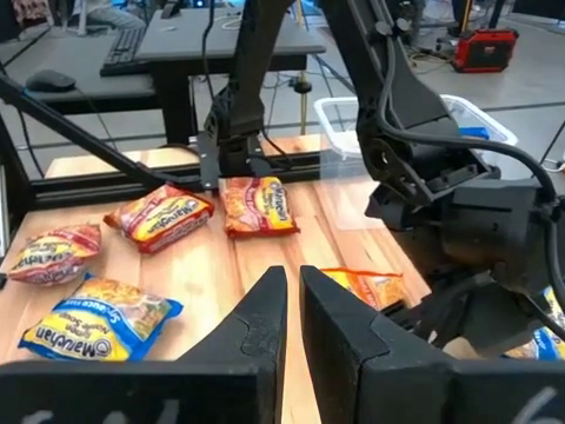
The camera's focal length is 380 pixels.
From the camera's viewpoint, does the orange packet near x=253, y=196 sit closer or farther than the blue-and-yellow noodle packet near x=101, y=325?
a. farther b. closer
a.
Which way does the blue-and-yellow noodle packet near x=101, y=325 have to go in the picture to reach the orange packet near x=253, y=196? Up or down?
a. down b. up
b.
Would you say the orange packet near x=253, y=196 is wider than 20 centimeters?
a. No b. Yes
a.
in the image, relative to the orange packet near x=253, y=196, is the blue-and-yellow noodle packet near x=101, y=325 left or right?
a. right b. left
b.
